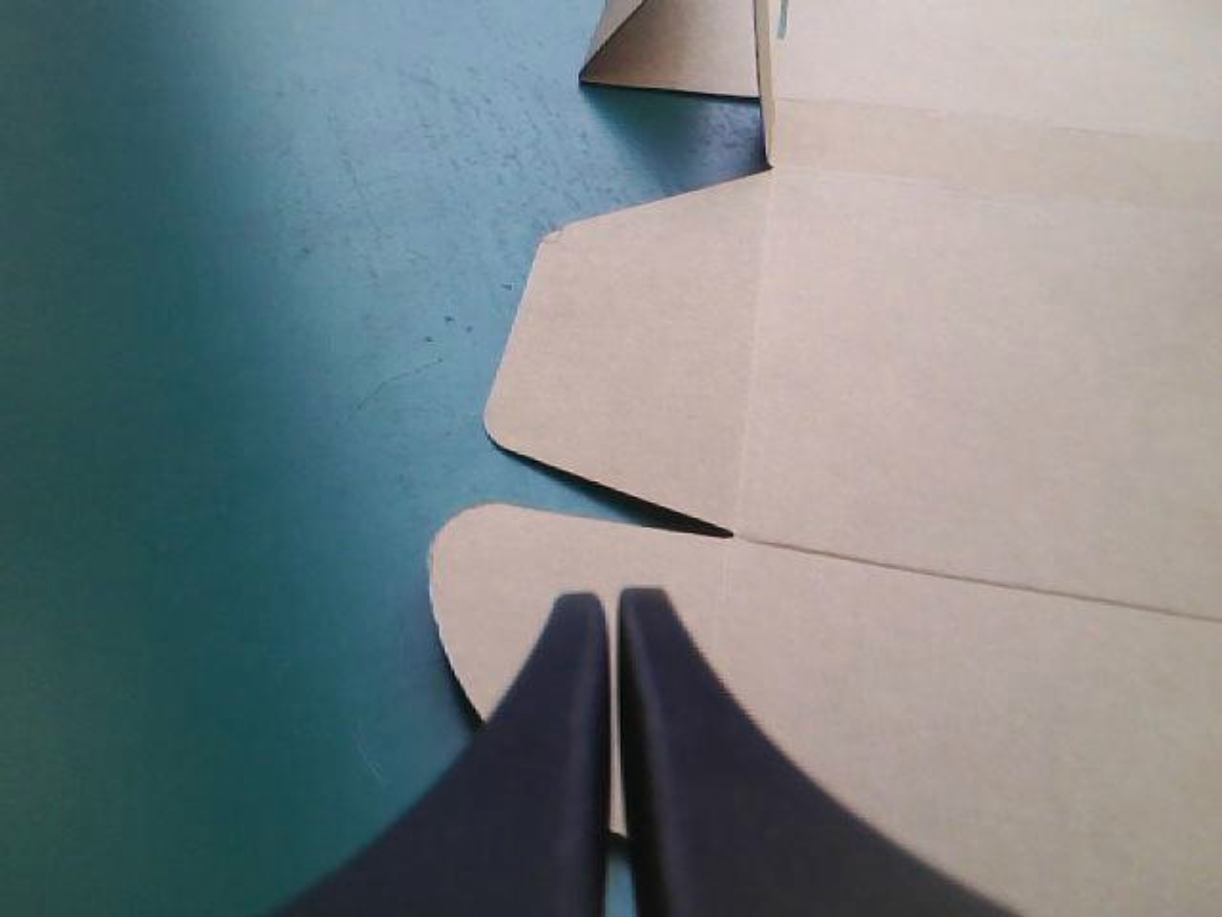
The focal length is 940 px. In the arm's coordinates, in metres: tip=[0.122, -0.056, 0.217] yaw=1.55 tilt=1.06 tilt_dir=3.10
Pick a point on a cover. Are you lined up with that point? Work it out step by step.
Cover: at (631, 354)
Spot straight below the gripper: below the image
Offset right in the image ≈ 0.017 m
Offset up in the image ≈ 0.205 m
Image right, in the arm's axes = (cos(yaw), sin(yaw)) = (cos(1.55), sin(1.55)) = (0.021, 1.000)
Image up, in the arm's axes = (-sin(yaw), cos(yaw)) = (-1.000, 0.021)
Move = offset right × image right + offset up × image up = 0.017 × (0.021, 1.000) + 0.205 × (-1.000, 0.021) = (-0.205, 0.021) m
Goal = tip + move = (0.122, -0.056) + (-0.205, 0.021) = (-0.083, -0.035) m
Length of the move = √((-0.205)² + 0.021²) = 0.206 m
Lined up (within 0.02 m)? 0.206 ≥ 0.02, so no
